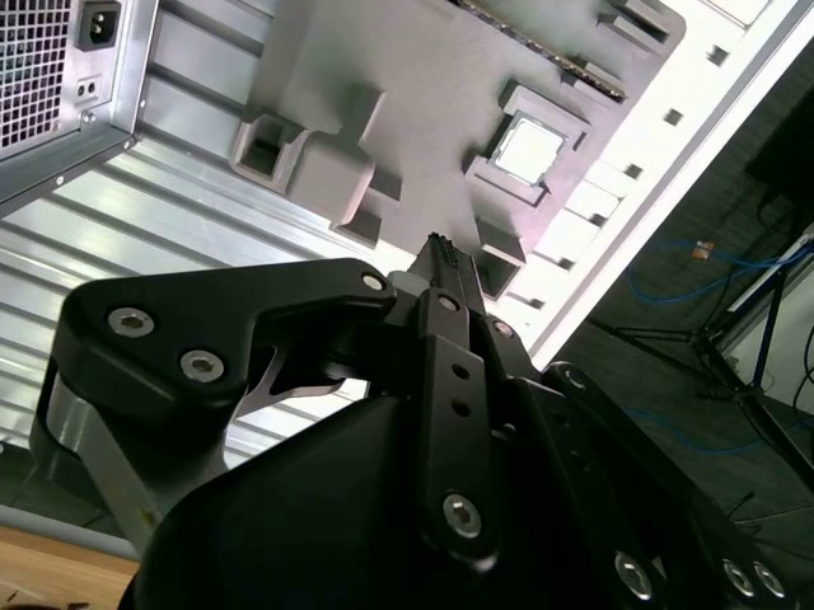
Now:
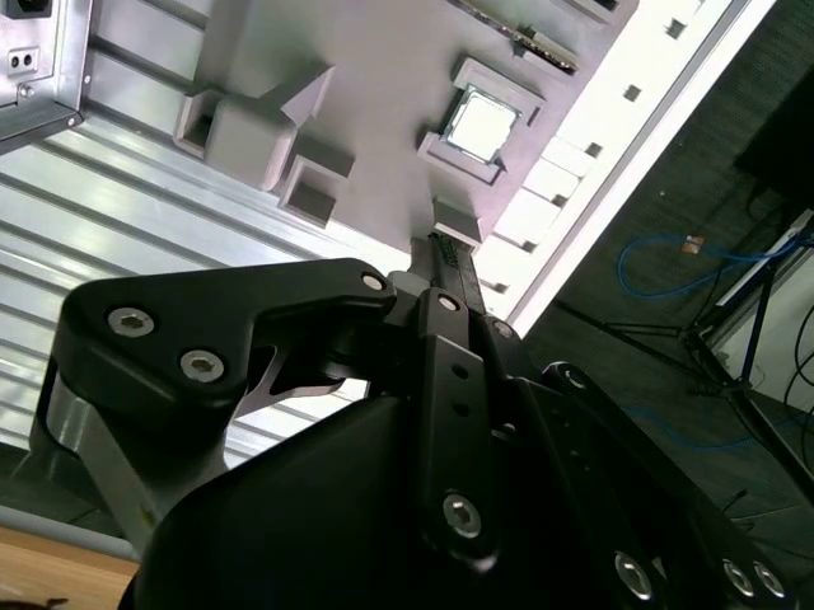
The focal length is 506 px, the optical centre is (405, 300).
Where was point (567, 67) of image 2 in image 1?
[617, 96]
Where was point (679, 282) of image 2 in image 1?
[689, 287]
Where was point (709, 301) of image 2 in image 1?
[718, 306]
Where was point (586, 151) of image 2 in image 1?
[626, 173]
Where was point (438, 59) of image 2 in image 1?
[487, 85]
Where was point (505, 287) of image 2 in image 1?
[541, 303]
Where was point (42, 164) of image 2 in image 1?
[93, 184]
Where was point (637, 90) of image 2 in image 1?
[679, 115]
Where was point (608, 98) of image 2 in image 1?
[650, 123]
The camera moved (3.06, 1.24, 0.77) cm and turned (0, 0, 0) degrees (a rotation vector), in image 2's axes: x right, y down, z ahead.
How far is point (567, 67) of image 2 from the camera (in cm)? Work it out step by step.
Same point in image 1: (617, 96)
Lens distortion: small
With the camera's turn undone = (617, 96) rotated by (0, 0, 0) degrees = (617, 96)
Disparity in x = 617 - 567 = 50 px
Pixels from centre = 617 - 405 = 212 px
Depth = (focal length · move right - pixels from centre · move ahead) / disparity = (506 · 3.06 - 212 · 0.77) / 50 = (1548.36 - 163.24) / 50 = 1385.12 / 50 = 27.7 cm
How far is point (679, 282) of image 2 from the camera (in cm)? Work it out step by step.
Same point in image 1: (689, 287)
Lens distortion: small
With the camera's turn undone = (689, 287) rotated by (0, 0, 0) degrees = (689, 287)
Disparity in x = 689 - 679 = 10 px
Pixels from centre = 689 - 405 = 284 px
Depth = (focal length · move right - pixels from centre · move ahead) / disparity = (506 · 3.06 - 284 · 0.77) / 10 = (1548.36 - 218.68) / 10 = 1329.68 / 10 = 133.0 cm
